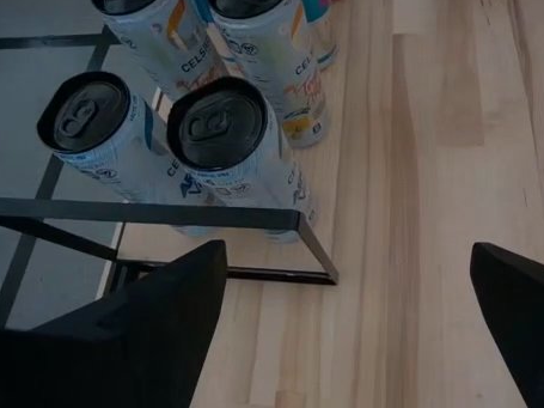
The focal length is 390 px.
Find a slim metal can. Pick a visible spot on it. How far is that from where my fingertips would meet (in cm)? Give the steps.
Where the fingertips would meet: pixel (360, 264), depth ≈ 11.0 cm
Slim metal can: pixel (145, 5), depth ≈ 24.2 cm
Forward = object depth − fingertip depth = 24.2 − 11.0 = 13.2 cm
Right of the fingertips ≈ -12.3 cm
Down from the fingertips ≈ -14.0 cm
Distance = √(forward² + right² + down²) = √(13.2² + (-12.3)² + (-14.0)²) = 22.8 cm
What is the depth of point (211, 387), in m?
0.335
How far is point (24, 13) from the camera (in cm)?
181.6
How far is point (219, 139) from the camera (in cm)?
19.3
